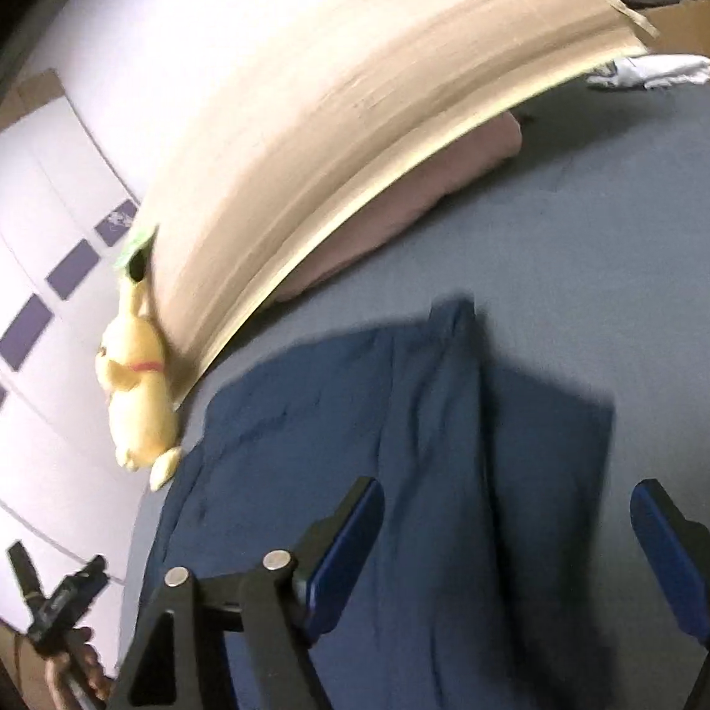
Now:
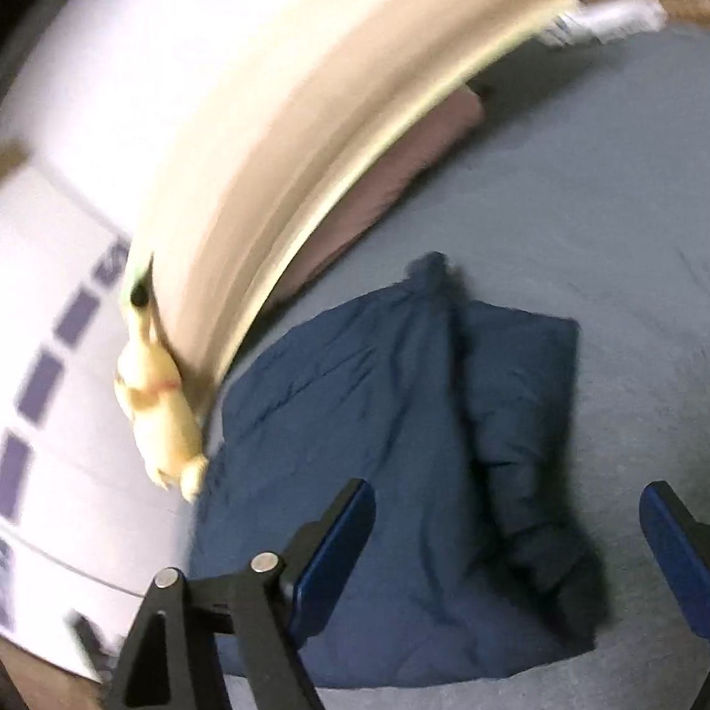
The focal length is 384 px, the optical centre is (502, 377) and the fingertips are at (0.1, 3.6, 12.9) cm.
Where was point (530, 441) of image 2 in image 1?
[555, 525]
